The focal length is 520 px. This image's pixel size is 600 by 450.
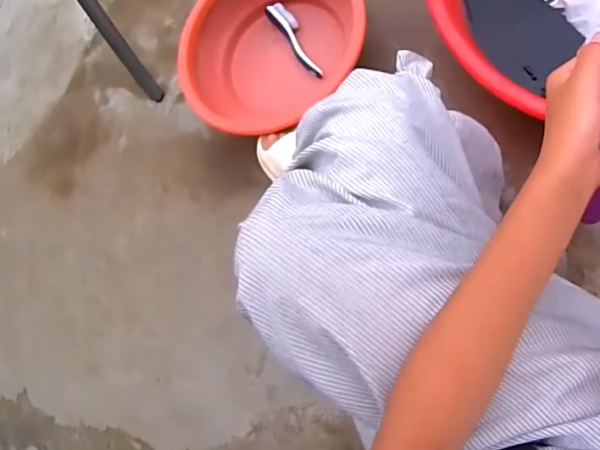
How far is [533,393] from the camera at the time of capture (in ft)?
1.152

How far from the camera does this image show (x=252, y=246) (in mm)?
383

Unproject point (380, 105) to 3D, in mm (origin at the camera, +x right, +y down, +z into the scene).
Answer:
(70, -107, 454)

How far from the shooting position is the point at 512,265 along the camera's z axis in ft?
1.017

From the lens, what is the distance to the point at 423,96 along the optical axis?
48.4cm

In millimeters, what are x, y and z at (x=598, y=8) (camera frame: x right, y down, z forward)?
(486, -371, 718)

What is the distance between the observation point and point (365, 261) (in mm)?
365

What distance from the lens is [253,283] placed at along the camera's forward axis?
37.6 cm

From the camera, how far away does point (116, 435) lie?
3.834ft

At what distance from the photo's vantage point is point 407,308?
1.186 ft

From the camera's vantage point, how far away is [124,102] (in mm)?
1198
